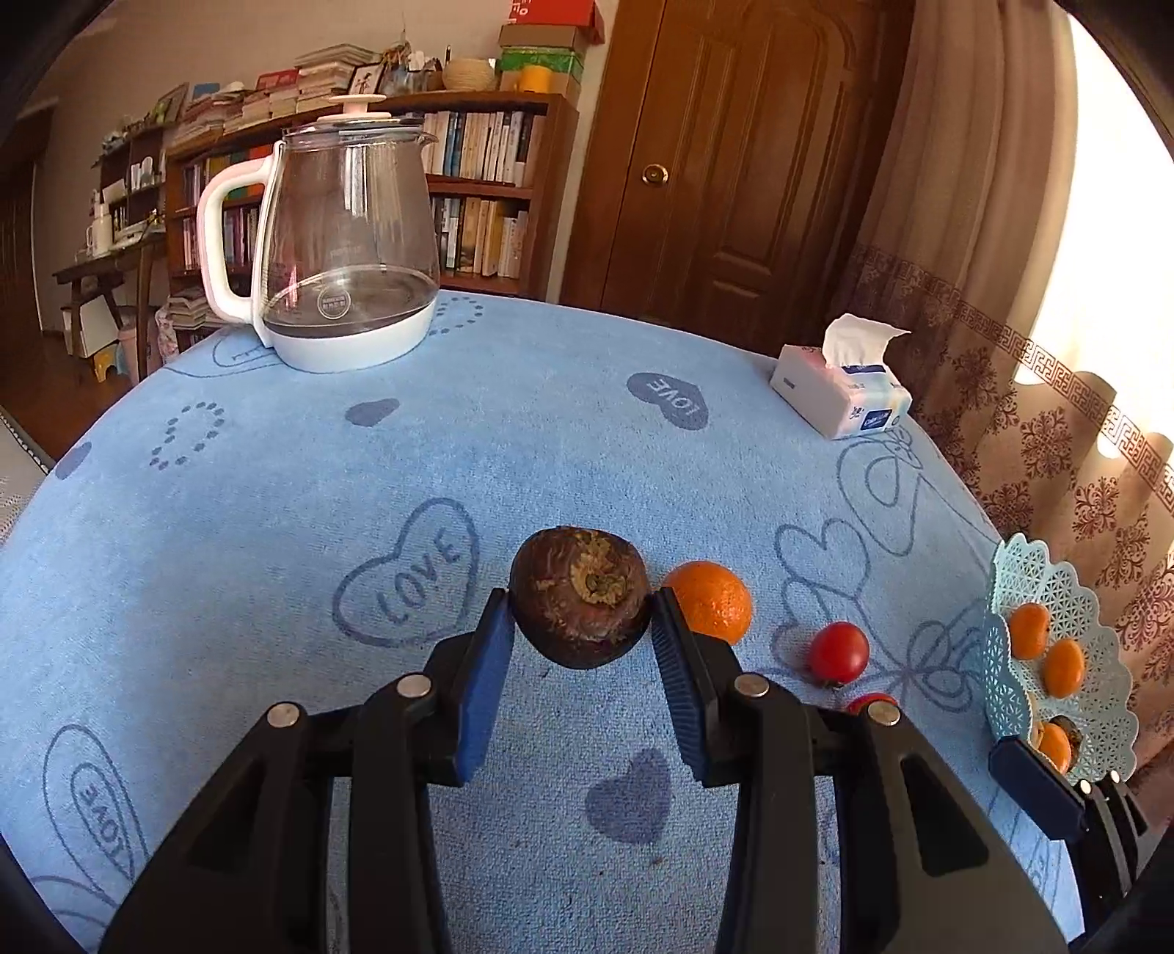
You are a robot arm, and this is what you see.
Query: Judging from the image, how far is the blue tablecloth at (293, 514) from the dark brown fruit at (580, 606) in mm?
Result: 159 mm.
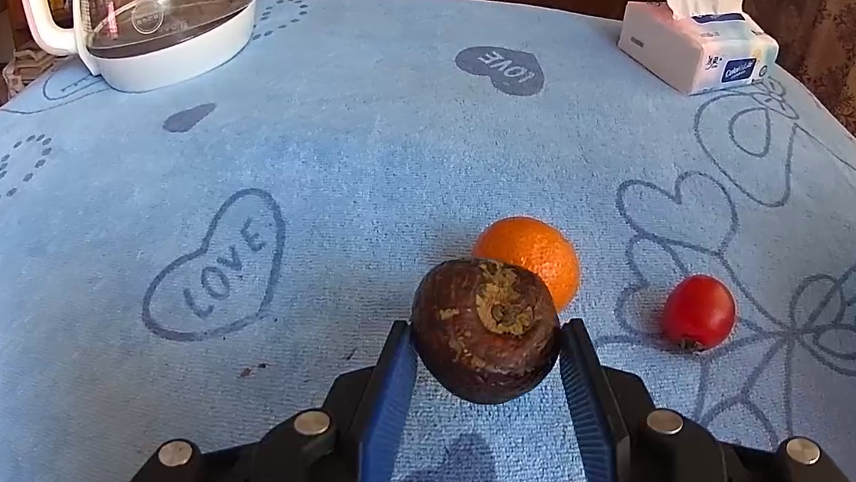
Query: Judging from the image, how far is the dark brown fruit at (486, 331) from the orange at (530, 254) in mm?
Result: 49 mm.
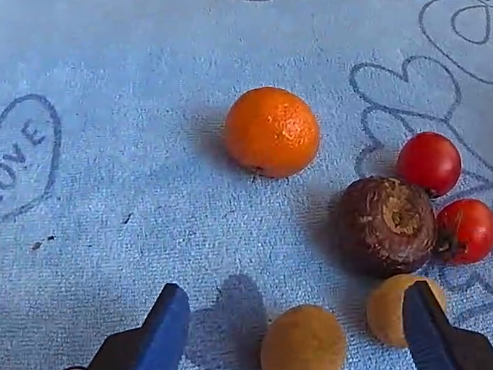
Query: Judging from the image, how far is the orange at (273, 130) from the tan round fruit at (302, 348) in mm?
Result: 85 mm.
